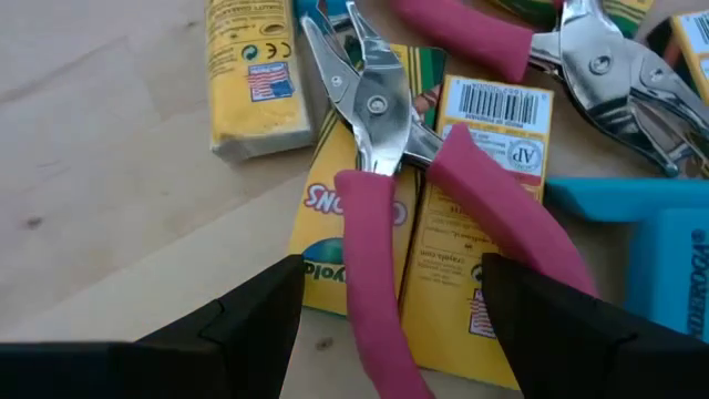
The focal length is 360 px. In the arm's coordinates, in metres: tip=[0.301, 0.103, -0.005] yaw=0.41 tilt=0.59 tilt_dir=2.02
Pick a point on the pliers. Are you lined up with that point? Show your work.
Pliers: pixel (377, 211)
Where the gripper would land: (390, 265)
Offset right in the picture ≈ -0.004 m
Offset up in the picture ≈ 0.013 m
Picture right, in the arm's axes = (cos(yaw), sin(yaw)) = (cos(0.41), sin(0.41)) = (0.917, 0.399)
Picture up, in the arm's axes = (-sin(yaw), cos(yaw)) = (-0.399, 0.917)
Move = offset right × picture right + offset up × picture up = -0.004 × (0.917, 0.399) + 0.013 × (-0.399, 0.917) = (-0.009, 0.010) m
New position = tip + move = (0.301, 0.103) + (-0.009, 0.010) = (0.292, 0.113) m
Length of the move = √((-0.009)² + 0.010²) = 0.013 m
Lined up (within 0.02 m)? 0.013 < 0.02, so yes
